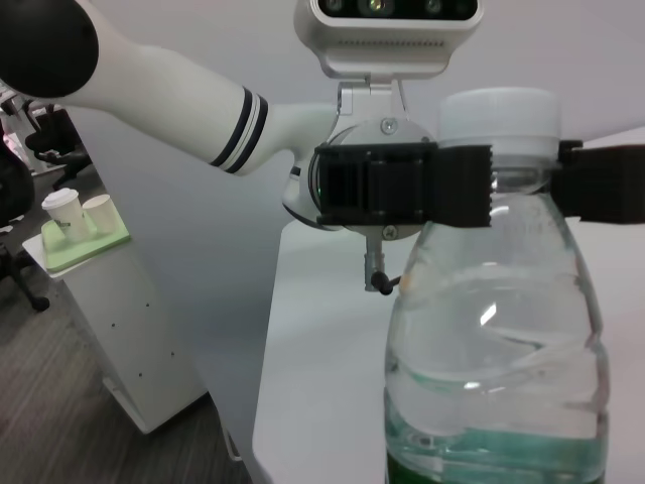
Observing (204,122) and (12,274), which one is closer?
(204,122)

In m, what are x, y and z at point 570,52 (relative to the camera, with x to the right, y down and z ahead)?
(0.290, -0.229, 0.742)

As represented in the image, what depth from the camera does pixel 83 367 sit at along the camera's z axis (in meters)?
2.12

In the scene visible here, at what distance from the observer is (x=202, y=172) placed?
803 millimetres

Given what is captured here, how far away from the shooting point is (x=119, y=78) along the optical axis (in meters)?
0.39

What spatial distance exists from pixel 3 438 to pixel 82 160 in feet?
8.49

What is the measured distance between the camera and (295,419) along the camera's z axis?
1.591 feet

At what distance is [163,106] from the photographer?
1.361 ft

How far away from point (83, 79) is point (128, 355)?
4.357 ft

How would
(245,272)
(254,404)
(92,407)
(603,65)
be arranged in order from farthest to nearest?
1. (92,407)
2. (254,404)
3. (245,272)
4. (603,65)

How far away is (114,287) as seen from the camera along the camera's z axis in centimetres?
153.2

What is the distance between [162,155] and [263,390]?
0.39 meters

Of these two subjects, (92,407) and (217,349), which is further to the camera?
(92,407)

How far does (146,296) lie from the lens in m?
1.59

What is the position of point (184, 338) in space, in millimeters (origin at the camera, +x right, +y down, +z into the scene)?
(-222, 146, 942)

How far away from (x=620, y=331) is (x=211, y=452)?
1301 millimetres

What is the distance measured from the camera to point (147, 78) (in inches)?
15.99
